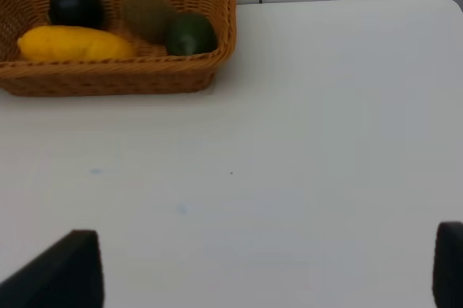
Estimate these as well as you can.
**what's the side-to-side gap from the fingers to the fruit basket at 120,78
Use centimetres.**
14 centimetres left

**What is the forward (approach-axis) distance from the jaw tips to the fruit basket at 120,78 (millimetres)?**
369 millimetres

